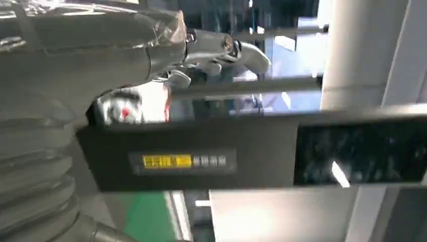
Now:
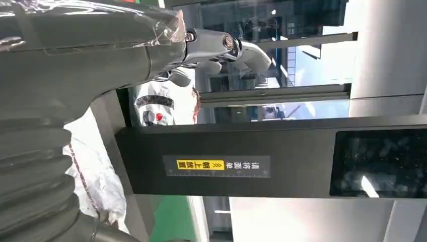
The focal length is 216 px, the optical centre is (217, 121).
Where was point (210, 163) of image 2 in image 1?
[177, 158]
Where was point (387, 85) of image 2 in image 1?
[355, 77]
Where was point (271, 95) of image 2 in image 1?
[248, 87]
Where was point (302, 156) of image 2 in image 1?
[266, 149]
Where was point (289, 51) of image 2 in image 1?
[266, 43]
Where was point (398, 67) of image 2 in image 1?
[366, 60]
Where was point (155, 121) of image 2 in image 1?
[121, 118]
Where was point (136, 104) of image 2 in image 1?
[100, 101]
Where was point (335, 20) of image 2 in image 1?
[309, 11]
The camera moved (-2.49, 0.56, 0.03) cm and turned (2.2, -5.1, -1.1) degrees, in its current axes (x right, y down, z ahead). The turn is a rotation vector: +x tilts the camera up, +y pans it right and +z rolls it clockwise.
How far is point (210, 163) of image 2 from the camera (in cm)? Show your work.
In image 1: (177, 158)
Lens distortion: small
Without the rotation = (177, 158) rotated by (-2.2, 5.1, 1.1) degrees = (196, 165)
Disparity in x = 196 − 210 = -14 px
Pixels from centre = 196 − 217 = -21 px
Depth = (focal length × move right − pixels from centre × move ahead) / disparity = (216 × (-2.49) − (-21) × 0.03) / (-14) = (-537.84 − (-0.63)) / (-14) = -537.21 / (-14) = 38.4 cm
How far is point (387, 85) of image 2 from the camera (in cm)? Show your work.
In image 1: (355, 77)
Lens distortion: small
Without the rotation = (355, 77) rotated by (-2.2, 5.1, 1.1) degrees = (383, 86)
Disparity in x = 383 − 387 = -4 px, too small to triangulate
Depth ≈ 158.0 cm
